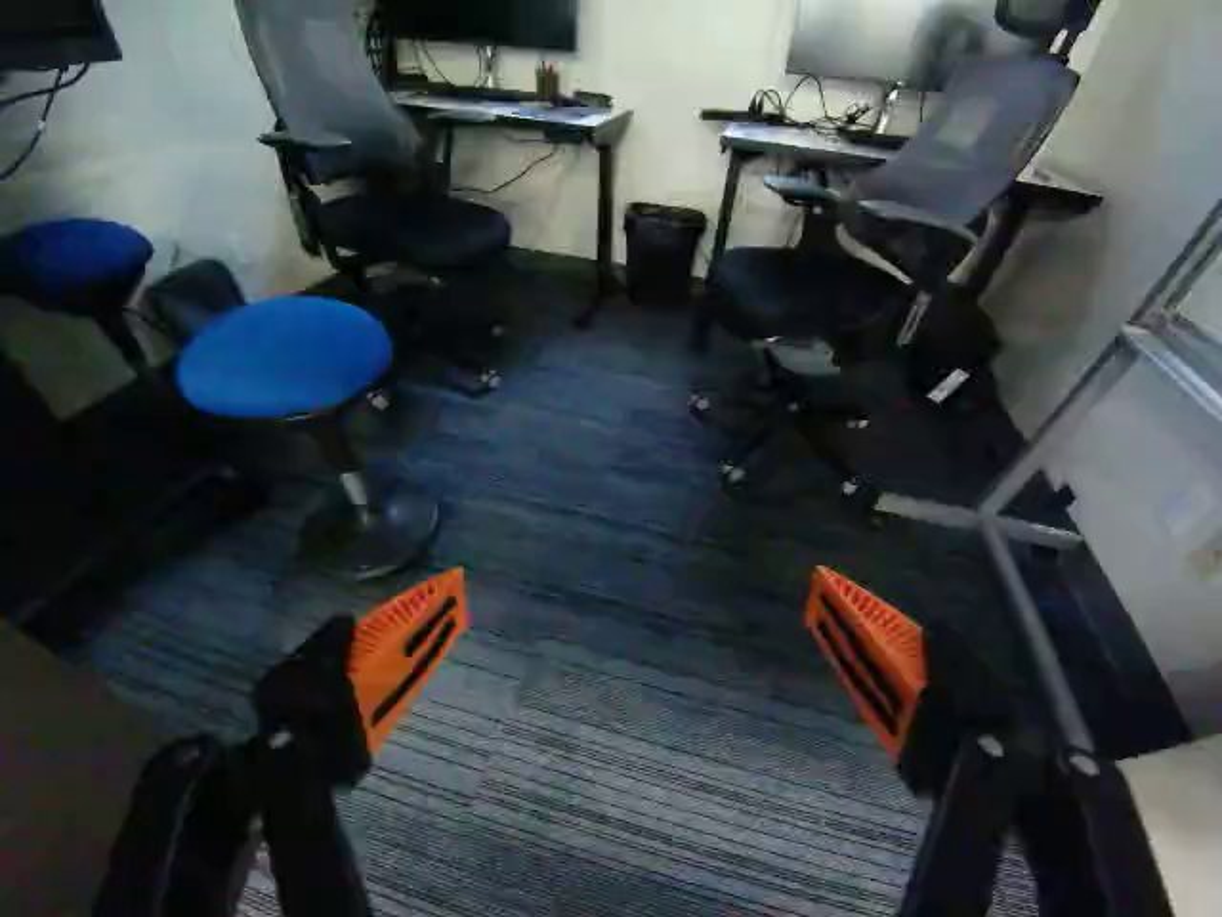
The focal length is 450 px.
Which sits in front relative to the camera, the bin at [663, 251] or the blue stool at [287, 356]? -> the blue stool
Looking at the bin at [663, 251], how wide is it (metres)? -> 0.315 metres
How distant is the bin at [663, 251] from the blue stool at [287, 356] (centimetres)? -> 174.4 centimetres
